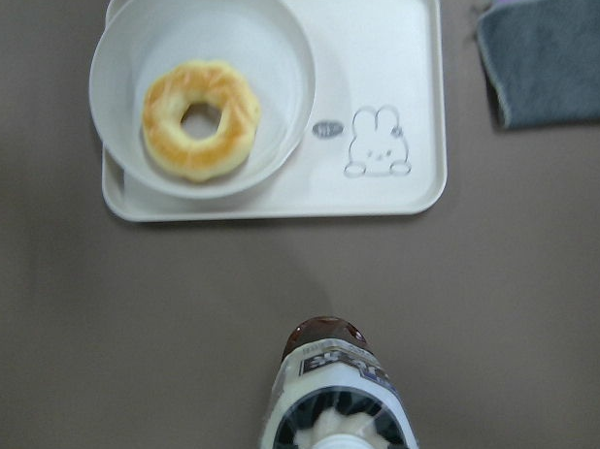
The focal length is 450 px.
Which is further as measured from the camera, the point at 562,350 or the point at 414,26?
the point at 414,26

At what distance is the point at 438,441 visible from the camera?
0.386m

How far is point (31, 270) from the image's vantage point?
1.343ft

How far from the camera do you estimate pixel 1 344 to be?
40.4 cm

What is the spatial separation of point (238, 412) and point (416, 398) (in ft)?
0.511

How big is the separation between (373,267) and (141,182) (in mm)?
224

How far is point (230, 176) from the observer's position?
40.0 centimetres

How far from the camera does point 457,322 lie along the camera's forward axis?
1.295ft

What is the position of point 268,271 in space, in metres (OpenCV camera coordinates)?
(-0.028, 0.042, 0.403)

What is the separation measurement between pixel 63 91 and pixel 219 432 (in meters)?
0.344

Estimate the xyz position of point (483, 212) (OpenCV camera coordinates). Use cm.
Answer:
(16.4, -1.0, 40.2)

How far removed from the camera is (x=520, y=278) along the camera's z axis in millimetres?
396

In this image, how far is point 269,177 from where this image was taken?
40.8cm

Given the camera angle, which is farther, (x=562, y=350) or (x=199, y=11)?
(x=199, y=11)

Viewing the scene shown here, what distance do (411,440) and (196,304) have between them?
9.96 inches

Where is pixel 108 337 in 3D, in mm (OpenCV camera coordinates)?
(-171, 101, 402)

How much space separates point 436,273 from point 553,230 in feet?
0.369

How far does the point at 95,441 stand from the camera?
394 mm

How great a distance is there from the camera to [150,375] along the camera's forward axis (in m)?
0.398

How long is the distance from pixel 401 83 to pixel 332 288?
19.8cm
